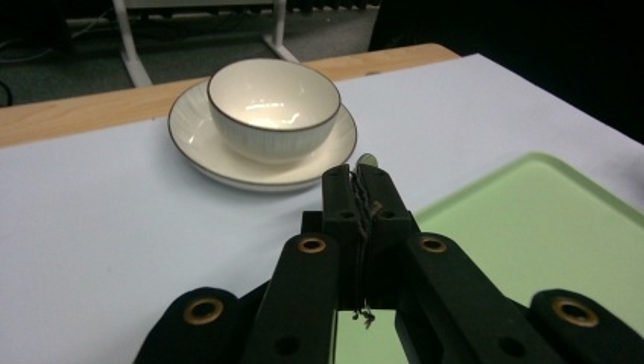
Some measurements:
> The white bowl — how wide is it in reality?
108 mm
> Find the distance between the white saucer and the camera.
314 mm
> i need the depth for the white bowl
333 mm
